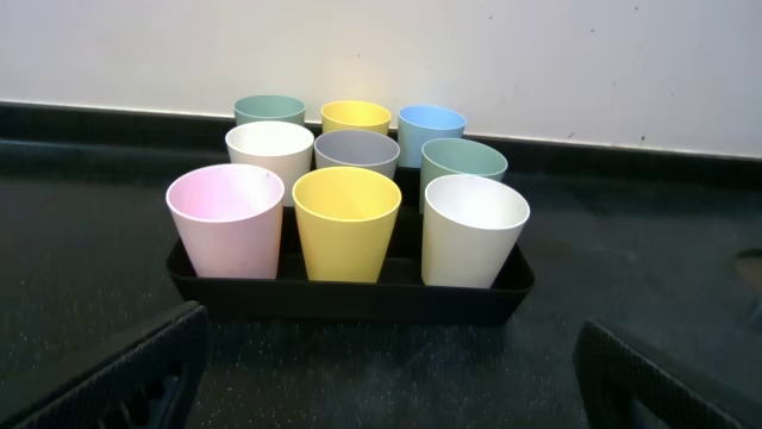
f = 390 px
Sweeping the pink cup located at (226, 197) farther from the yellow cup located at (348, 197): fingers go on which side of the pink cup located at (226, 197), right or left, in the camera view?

Right.

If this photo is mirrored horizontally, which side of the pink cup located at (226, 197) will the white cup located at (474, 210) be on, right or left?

Left.

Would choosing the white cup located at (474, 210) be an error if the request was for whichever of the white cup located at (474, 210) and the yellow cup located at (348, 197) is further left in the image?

Yes.

